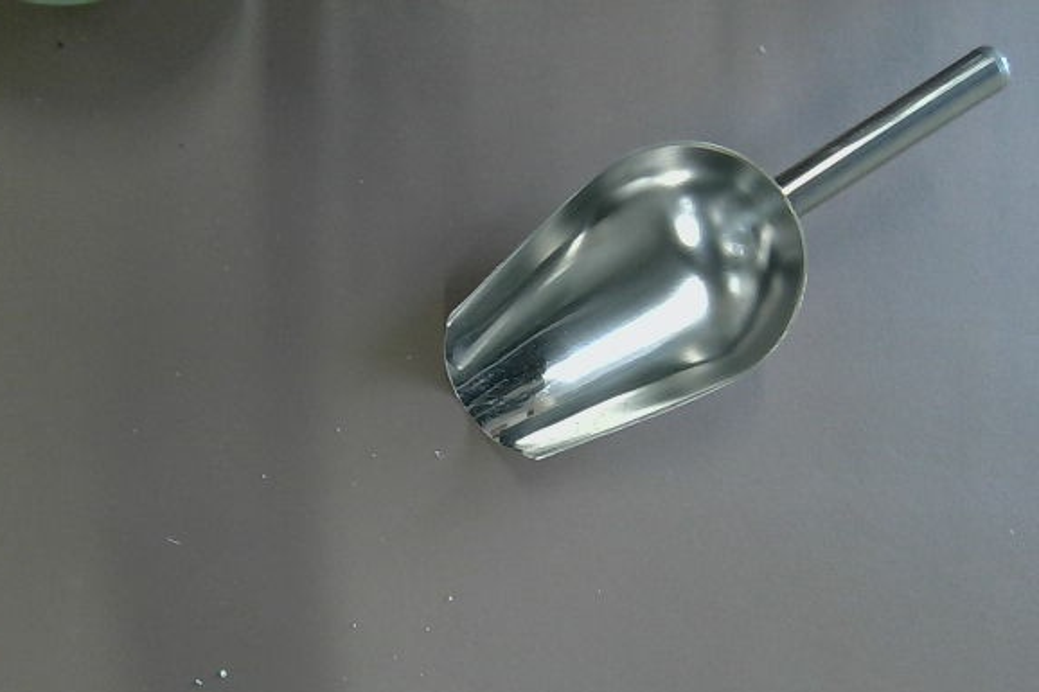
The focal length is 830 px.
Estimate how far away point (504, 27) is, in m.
0.357
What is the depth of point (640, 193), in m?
0.328
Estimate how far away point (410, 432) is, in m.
0.358
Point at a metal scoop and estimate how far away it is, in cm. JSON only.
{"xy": [657, 286], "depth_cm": 33.6}
